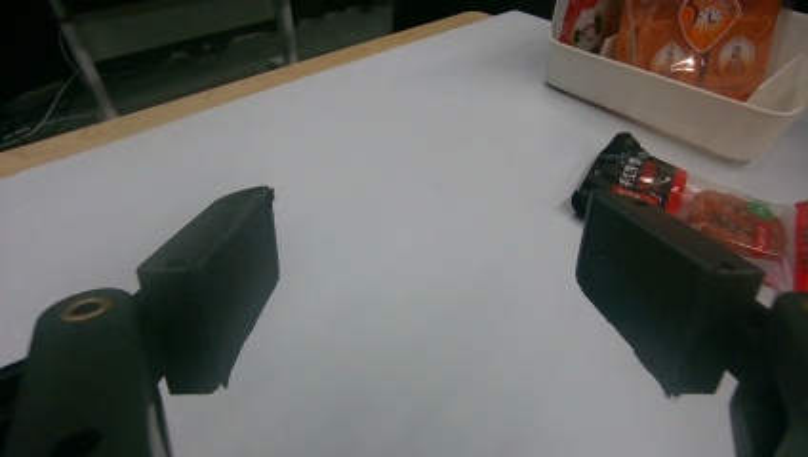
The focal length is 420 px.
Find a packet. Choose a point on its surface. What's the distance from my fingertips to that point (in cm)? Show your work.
Where the fingertips would meet: pixel (422, 210), depth ≈ 10.8 cm
Packet: pixel (694, 40), depth ≈ 37.1 cm
Ahead = object depth - fingertip depth = 37.1 - 10.8 = 26.3 cm
Right of the fingertips ≈ 25.8 cm
Down from the fingertips ≈ -16.6 cm
Straight-line distance = sqrt(ahead^2 + right^2 + down^2) = sqrt(26.3^2 + 25.8^2 + (-16.6)^2) = 40.4 cm
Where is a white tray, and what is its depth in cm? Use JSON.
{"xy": [732, 128], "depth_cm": 34.0}
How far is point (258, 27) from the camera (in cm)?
207.5
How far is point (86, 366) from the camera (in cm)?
5.4
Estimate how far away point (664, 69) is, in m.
0.373
